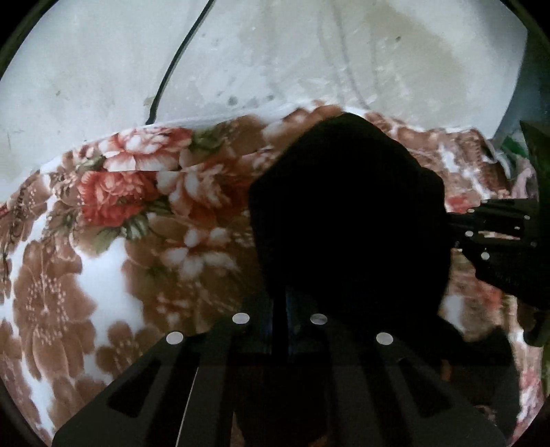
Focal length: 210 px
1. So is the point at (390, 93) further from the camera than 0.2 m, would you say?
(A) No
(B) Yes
(B) Yes
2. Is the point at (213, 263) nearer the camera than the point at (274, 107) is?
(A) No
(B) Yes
(B) Yes
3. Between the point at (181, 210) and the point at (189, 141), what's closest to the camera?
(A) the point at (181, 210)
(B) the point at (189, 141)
(A) the point at (181, 210)
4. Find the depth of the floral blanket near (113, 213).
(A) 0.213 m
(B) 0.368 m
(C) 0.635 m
(A) 0.213 m
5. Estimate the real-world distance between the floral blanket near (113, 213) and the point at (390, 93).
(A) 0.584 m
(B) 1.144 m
(A) 0.584 m
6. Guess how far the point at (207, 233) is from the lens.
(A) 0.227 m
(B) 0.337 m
(A) 0.227 m
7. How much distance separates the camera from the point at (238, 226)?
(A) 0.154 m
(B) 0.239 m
(B) 0.239 m
